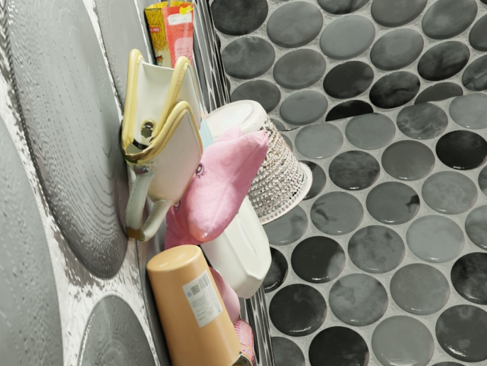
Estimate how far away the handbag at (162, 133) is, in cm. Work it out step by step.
Endpoints: (139, 51), (139, 241)
Actual size ≈ 19.1 cm
Size in pixels = 241 - 51 = 190 px
Focal length ≈ 650 px
Depth = focal length × actual size / size in pixels = 650 × 19.1 / 190 = 65.3 cm
